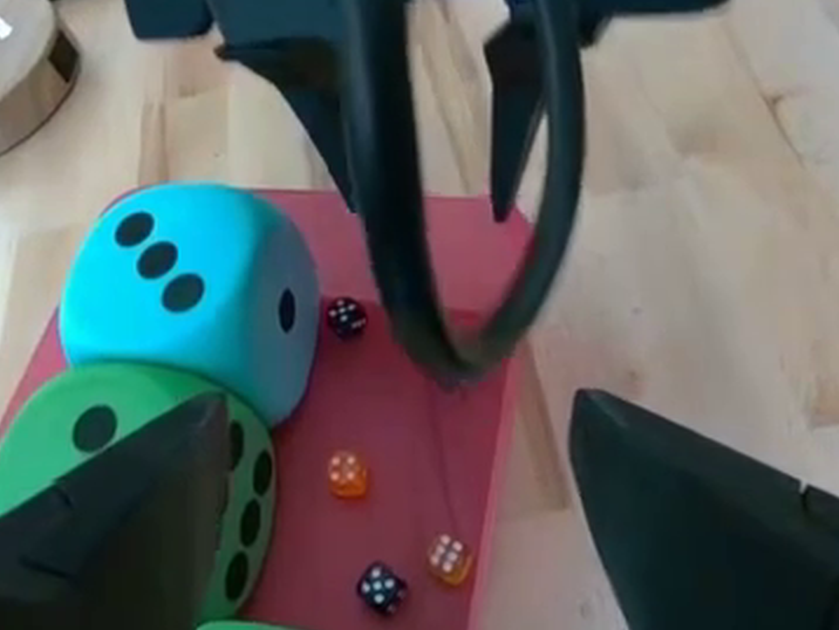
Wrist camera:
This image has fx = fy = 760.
Which way, leftward or rightward in the camera's view, must the tiny purple die near (345,315) be slid to knock into the green die near (101,399)?
Answer: leftward
From the viewpoint of someone looking out from the camera, is the teal die near (191,293) on their right or left?
Answer: left
Measuring each object's horizontal distance from the right edge of the image, which is closer, the green die near (101,399) or the orange die near (345,467)?
Answer: the orange die
Which way would a fan aimed from the tiny purple die near (345,315) at the teal die near (191,293) push the air, right or left as seen by the camera?
Answer: left
Treating the picture as a map oriented with south at the top, which is further south: the orange die near (345,467) or the teal die near (191,293)?
Answer: the teal die
